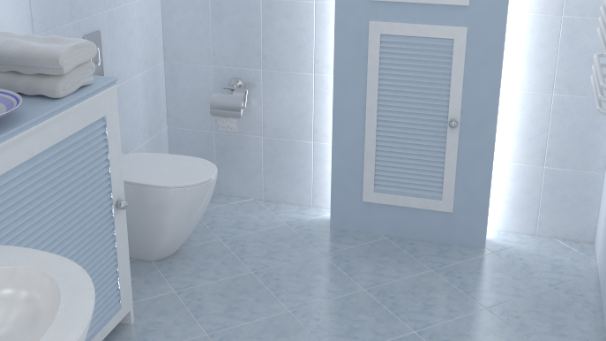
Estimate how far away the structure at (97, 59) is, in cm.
318.0
